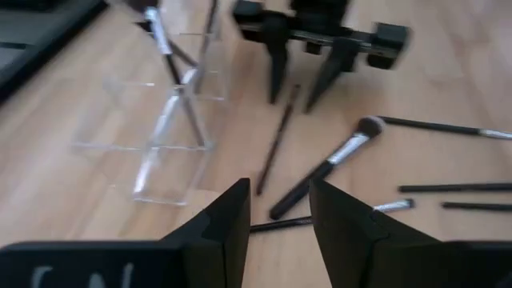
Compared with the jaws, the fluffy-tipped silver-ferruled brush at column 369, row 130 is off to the right.
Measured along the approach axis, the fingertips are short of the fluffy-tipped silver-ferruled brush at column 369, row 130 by 5.0 in.
